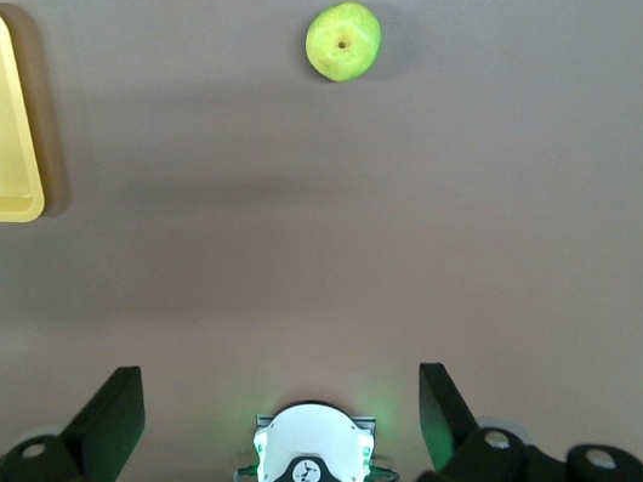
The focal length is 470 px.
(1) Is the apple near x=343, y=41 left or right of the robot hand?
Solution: Right.
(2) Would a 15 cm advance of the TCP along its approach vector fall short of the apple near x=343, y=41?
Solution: Yes.
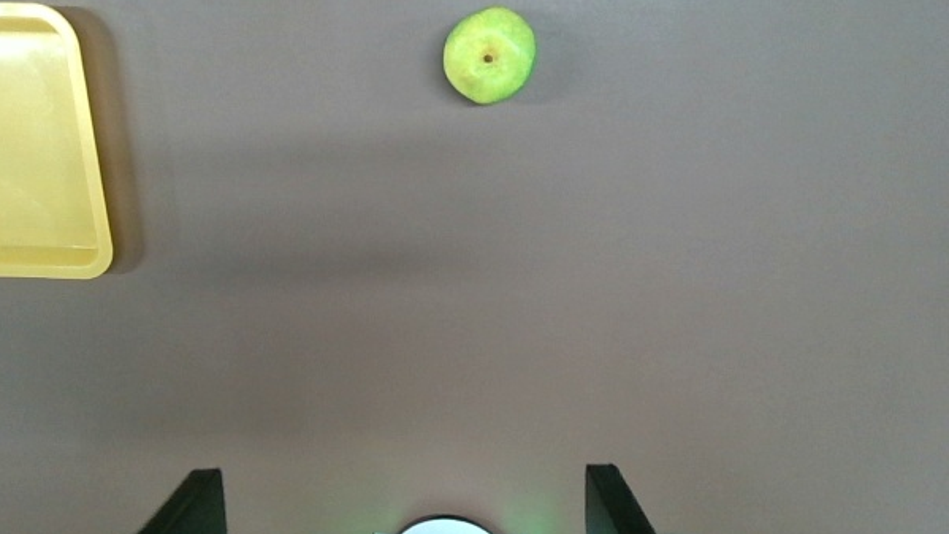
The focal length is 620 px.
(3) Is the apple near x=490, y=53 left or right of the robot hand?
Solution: Right.
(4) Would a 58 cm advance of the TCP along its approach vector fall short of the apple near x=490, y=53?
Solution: No.
